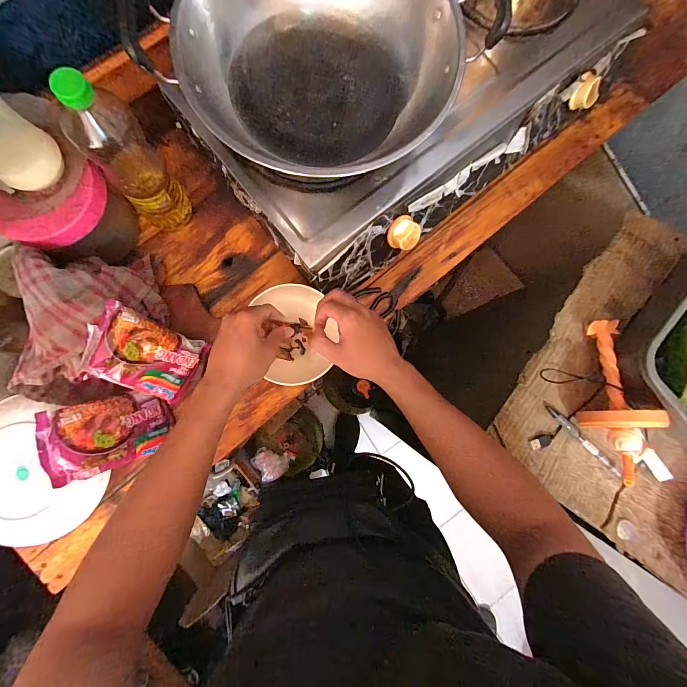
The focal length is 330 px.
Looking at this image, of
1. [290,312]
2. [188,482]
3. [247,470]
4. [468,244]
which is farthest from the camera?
[247,470]

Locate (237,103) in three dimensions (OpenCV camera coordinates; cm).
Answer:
(-13.7, -30.9, 42.6)

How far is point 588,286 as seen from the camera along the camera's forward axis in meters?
0.46

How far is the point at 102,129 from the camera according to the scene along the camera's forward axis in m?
0.35

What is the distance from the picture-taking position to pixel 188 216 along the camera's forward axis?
55.1 cm

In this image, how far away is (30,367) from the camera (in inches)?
16.97

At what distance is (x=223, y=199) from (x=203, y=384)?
35.0 cm

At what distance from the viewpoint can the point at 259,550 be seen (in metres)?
0.44

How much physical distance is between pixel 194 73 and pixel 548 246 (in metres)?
1.13

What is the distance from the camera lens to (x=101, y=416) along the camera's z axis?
449mm

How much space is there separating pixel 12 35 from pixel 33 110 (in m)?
0.14

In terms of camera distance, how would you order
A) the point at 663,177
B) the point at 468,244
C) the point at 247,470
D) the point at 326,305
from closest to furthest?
the point at 326,305 < the point at 468,244 < the point at 663,177 < the point at 247,470

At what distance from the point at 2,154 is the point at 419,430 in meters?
0.54

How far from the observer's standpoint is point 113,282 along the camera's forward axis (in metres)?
0.43

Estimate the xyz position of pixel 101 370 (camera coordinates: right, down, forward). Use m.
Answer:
(-0.320, 0.036, 0.437)

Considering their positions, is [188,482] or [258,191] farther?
[258,191]

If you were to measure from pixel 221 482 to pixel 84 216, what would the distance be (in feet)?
3.83

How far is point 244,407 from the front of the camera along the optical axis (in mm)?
540

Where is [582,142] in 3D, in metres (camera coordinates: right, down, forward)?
(0.446, -0.377, 0.618)

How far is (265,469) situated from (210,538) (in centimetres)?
42.8

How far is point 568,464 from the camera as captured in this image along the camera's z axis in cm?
43.6

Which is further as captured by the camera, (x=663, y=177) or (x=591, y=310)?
(x=663, y=177)
